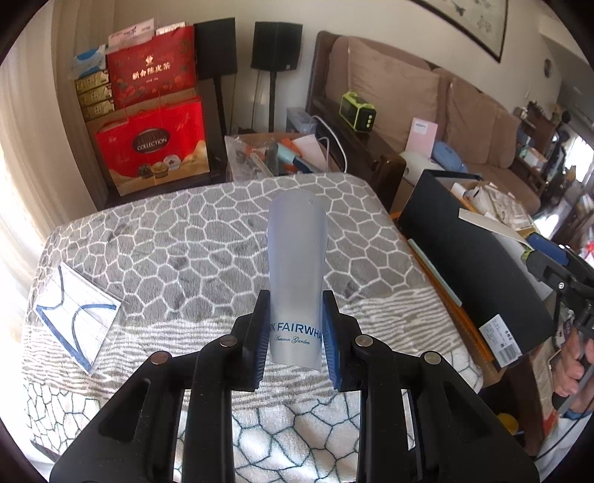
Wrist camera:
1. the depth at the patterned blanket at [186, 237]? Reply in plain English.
From where the picture was taken, the patterned blanket at [186, 237] is about 11 in away.
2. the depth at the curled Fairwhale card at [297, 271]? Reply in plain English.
From where the picture was taken, the curled Fairwhale card at [297, 271] is about 5 in away.
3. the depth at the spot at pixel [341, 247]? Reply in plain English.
From where the picture was taken, the spot at pixel [341, 247] is about 11 in away.
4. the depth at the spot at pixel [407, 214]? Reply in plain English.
From where the picture was taken, the spot at pixel [407, 214] is about 14 in away.
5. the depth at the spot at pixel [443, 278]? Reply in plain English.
From where the picture was taken, the spot at pixel [443, 278] is about 12 in away.
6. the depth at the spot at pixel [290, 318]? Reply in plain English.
From where the picture was taken, the spot at pixel [290, 318] is about 4 in away.
